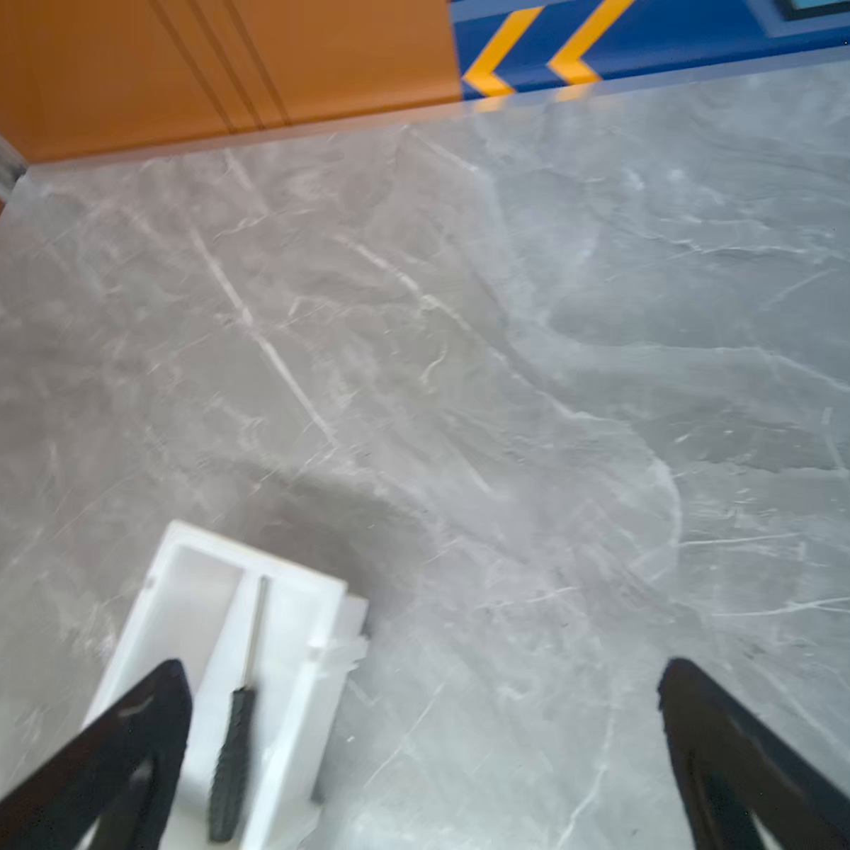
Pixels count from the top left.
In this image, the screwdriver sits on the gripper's left.
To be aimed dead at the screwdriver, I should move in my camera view down.
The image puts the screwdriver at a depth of 0.298 m.
